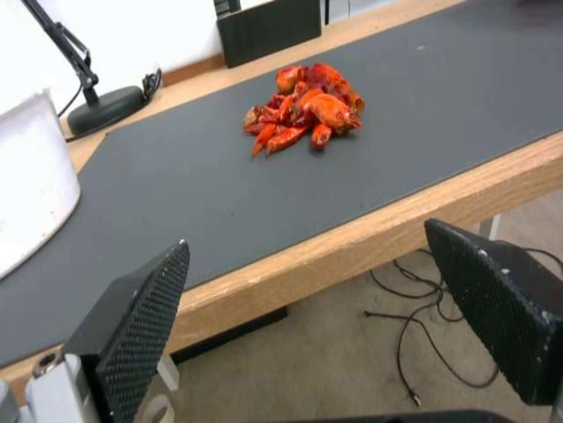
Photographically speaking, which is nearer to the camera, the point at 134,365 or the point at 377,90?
the point at 134,365

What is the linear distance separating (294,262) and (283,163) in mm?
102

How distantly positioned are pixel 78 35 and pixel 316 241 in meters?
0.75

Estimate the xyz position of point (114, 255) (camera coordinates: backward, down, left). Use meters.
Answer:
(-0.210, 0.024, 0.123)

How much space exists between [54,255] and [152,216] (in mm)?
83

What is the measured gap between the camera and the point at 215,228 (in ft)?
0.66

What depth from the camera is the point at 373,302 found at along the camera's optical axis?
106.0 cm

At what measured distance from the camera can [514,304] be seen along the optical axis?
72mm

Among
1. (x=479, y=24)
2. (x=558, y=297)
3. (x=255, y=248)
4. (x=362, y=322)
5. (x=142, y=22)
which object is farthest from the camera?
(x=362, y=322)

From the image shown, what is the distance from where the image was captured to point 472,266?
0.09 m

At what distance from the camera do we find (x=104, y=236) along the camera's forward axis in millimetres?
233

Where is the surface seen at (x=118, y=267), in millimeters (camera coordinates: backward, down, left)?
(-197, 28, 113)

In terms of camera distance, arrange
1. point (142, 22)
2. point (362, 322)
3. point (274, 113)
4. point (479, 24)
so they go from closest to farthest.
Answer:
point (274, 113)
point (479, 24)
point (142, 22)
point (362, 322)

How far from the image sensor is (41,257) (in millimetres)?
235

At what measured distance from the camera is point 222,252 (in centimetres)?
18.1

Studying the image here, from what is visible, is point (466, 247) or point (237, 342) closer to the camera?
point (466, 247)

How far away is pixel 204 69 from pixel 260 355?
72.6cm

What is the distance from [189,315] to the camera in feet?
0.52

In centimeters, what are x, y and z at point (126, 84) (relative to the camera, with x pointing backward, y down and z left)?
(-69.6, -23.6, 38.0)

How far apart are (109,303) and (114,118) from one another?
0.53 meters

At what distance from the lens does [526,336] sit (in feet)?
0.23

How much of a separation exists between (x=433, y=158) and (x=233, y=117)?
25.4 centimetres

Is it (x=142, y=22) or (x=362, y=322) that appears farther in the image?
(x=362, y=322)
